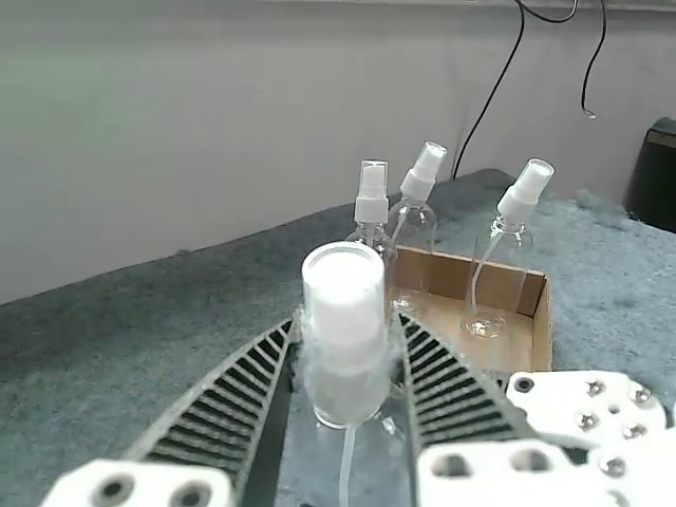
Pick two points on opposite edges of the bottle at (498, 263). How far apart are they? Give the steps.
Real size ≈ 3.9 cm
Endpoints: (474, 257), (526, 270)
Size in the image = √((526 − 474)² + (270 − 257)²) = 54 px
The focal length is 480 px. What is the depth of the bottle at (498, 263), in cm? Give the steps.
Depth = focal length × real size / size in the image = 480 × 3.9 / 54 = 34.7 cm
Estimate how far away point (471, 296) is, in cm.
39.0
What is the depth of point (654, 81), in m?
0.895
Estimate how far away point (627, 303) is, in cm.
41.4
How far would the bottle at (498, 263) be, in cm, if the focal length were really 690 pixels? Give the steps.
Depth = focal length × real size / size in the image = 690 × 3.9 / 54 = 49.8 cm
